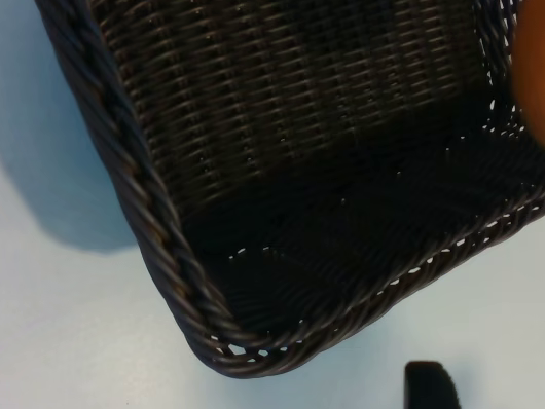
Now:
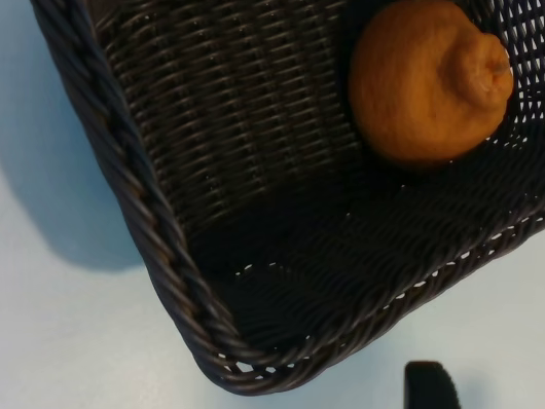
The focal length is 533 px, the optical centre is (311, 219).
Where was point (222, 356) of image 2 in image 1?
[215, 338]
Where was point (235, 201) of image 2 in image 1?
[230, 184]
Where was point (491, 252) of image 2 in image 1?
[486, 240]
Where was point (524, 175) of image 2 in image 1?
[521, 164]
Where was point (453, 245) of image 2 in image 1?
[449, 232]
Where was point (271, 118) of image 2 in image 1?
[268, 100]
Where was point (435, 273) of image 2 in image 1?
[430, 260]
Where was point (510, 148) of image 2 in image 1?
[507, 137]
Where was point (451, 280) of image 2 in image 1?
[446, 266]
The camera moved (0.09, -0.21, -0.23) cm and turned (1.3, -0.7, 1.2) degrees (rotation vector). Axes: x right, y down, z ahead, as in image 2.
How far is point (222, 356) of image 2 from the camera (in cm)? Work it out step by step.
Match in image 1: (215, 338)
Lens distortion: small
With the camera's turn undone = (215, 338) rotated by (-1.3, 0.7, -1.2) degrees = (224, 352)
Disparity in y = 352 - 356 = -4 px, too small to triangulate
Estimated depth ≈ 20.6 cm
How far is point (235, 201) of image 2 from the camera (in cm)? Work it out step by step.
Match in image 1: (230, 184)
Lens distortion: small
With the camera's turn undone = (230, 184) rotated by (-1.3, 0.7, -1.2) degrees = (236, 198)
Disparity in y = 198 - 201 = -3 px, too small to triangulate
Estimated depth ≈ 30.2 cm
